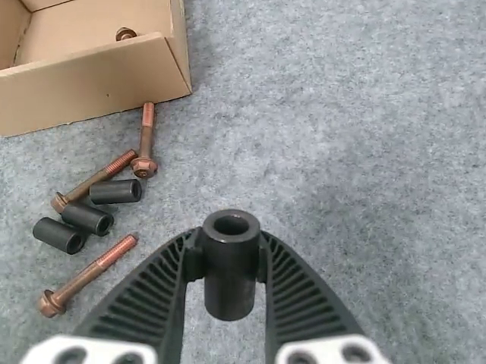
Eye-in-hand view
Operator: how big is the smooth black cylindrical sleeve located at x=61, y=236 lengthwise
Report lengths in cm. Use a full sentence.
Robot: A ruler laid along the smooth black cylindrical sleeve located at x=61, y=236 would read about 3.8 cm.
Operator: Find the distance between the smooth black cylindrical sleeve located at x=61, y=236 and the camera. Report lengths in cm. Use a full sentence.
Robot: From where the picture was taken, the smooth black cylindrical sleeve located at x=61, y=236 is about 24.9 cm away.
